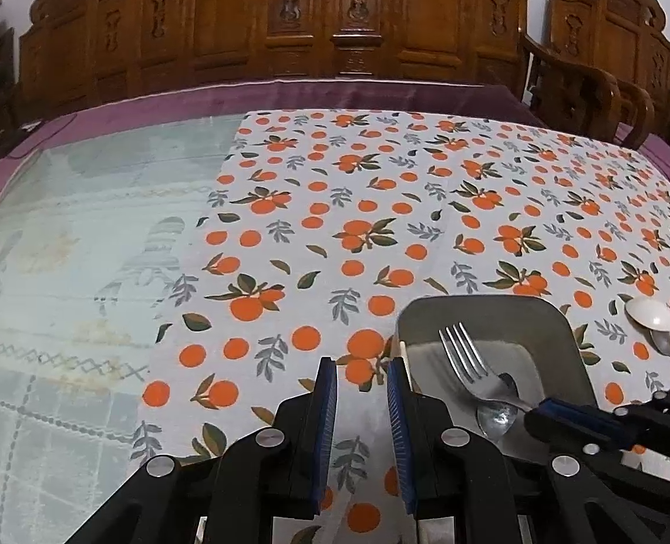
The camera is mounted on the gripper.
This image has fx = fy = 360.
Quick check: how far is the spot at pixel <495, 150> from the spot at pixel <286, 65>? (Unit: inches) Roughly is fine. Format: JSON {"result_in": 34}
In this image, which is closer: the spot at pixel <390, 52> or the spot at pixel <495, 150>? Format: JSON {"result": "spot at pixel <495, 150>"}
depth of the spot at pixel <286, 65>
(Unit: inches) Roughly is fine. Format: JSON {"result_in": 42}
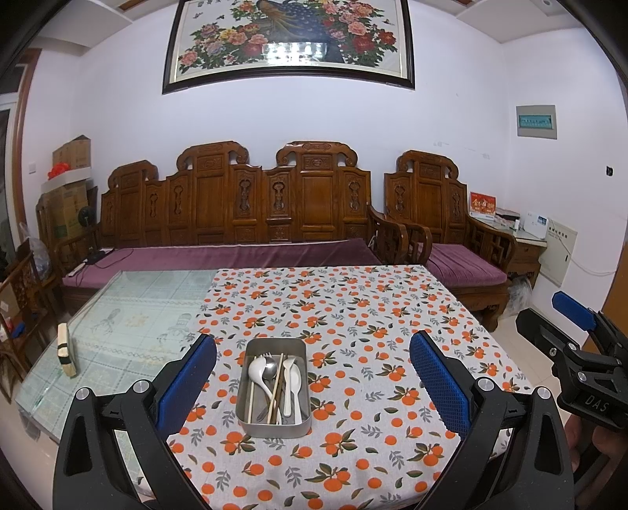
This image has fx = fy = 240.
Quick check: how far is the spot at pixel <463, 317> from the spot at pixel <297, 170>? (Unit: inches) Roughly is fine. Format: JSON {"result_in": 50}
In this image, which is closer: the spot at pixel <395, 93> or the spot at pixel <444, 193>? Format: JSON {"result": "spot at pixel <395, 93>"}
depth of the spot at pixel <297, 170>
(Unit: inches) Roughly is fine. Format: JSON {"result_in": 57}
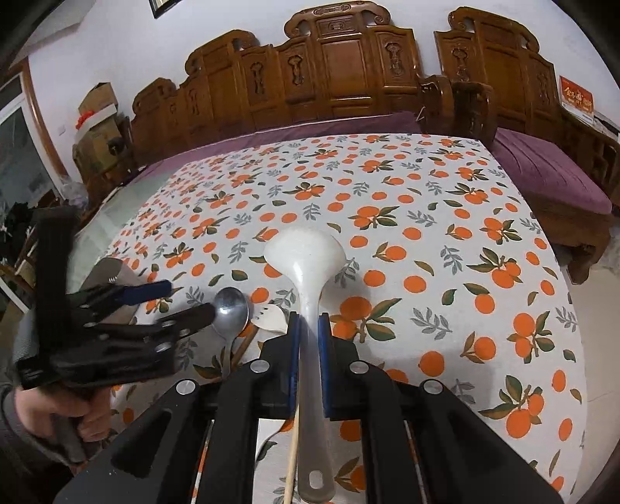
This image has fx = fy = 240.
Quick check: how far is the spot at pixel <492, 267> from the spot at pixel <443, 77>? (Unit: inches) Roughly is fine. Format: JSON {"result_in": 21}
In this image, which is closer: the spot at pixel <316, 136> or the spot at pixel <492, 267>? Format: JSON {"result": "spot at pixel <492, 267>"}
depth of the spot at pixel <443, 77>
(Unit: inches) Roughly is fine. Format: JSON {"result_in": 16}
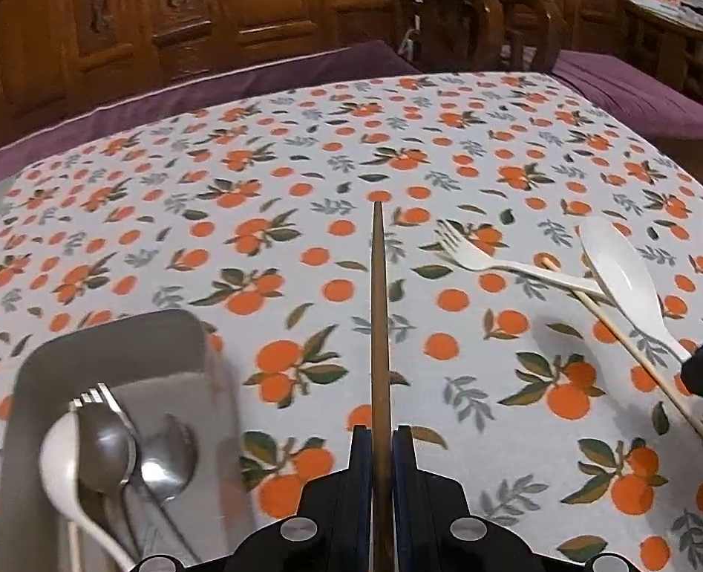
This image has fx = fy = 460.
Quick check: how far is the spot at pixel <562, 91> from the spot at pixel <246, 254>? (Unit: inches) Roughly is fine. Format: JSON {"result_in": 22}
In this image, which is closer: the spot at pixel <409, 0> or the spot at pixel <246, 254>? Format: JSON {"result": "spot at pixel <246, 254>"}
depth of the spot at pixel <129, 535>
(Unit: inches) Roughly is fine. Format: JSON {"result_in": 7}
